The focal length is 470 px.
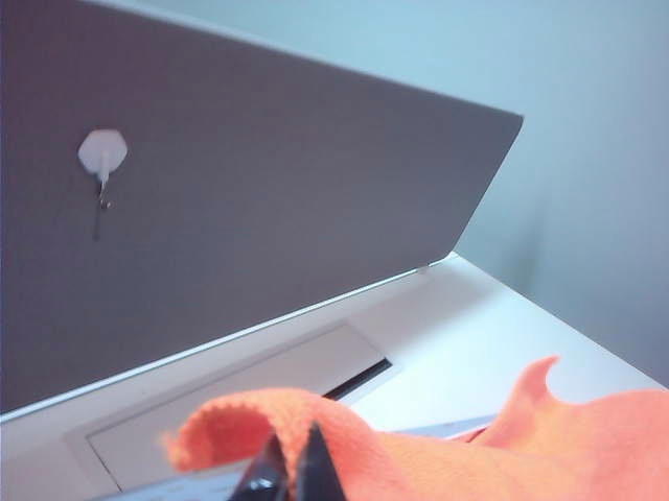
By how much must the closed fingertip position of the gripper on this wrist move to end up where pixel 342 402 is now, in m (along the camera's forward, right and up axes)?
(0.456, 0.008, -0.137)

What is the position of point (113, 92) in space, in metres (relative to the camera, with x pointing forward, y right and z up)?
(0.291, -0.140, 0.097)

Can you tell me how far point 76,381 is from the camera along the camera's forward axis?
0.413 meters

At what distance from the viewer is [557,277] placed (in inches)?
47.68

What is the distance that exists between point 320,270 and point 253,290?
116 millimetres

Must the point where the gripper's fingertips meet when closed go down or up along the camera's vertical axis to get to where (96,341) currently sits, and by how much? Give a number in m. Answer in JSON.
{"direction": "down", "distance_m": 0.038}

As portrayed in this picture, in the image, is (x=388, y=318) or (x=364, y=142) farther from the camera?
(x=388, y=318)

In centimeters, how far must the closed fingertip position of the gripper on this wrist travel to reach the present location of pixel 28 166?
26.9

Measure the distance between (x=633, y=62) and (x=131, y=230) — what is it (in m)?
1.096

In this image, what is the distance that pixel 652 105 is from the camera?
1015 mm

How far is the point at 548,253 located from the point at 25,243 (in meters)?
1.163

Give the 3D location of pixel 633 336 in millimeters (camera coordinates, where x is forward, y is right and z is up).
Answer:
(1124, 685, -200)

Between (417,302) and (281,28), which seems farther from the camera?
(281,28)

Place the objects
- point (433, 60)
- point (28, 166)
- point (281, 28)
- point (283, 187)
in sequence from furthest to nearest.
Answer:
point (281, 28), point (433, 60), point (283, 187), point (28, 166)

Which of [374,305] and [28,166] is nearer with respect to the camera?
[28,166]

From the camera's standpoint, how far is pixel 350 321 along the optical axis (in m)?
0.703

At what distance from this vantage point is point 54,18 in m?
0.247

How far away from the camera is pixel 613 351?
115.7 centimetres

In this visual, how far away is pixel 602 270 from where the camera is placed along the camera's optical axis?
3.743 ft

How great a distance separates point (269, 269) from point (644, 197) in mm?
929

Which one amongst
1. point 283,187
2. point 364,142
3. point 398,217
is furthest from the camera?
point 398,217

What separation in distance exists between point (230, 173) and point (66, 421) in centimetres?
25.5

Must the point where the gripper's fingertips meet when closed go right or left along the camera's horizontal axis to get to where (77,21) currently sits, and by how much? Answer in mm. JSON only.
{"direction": "left", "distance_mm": 134}

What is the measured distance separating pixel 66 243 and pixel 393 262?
547 mm

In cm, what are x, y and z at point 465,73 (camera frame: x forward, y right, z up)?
(124.6, 32.0, 46.7)

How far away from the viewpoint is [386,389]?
60.0cm

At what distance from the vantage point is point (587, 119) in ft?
3.600
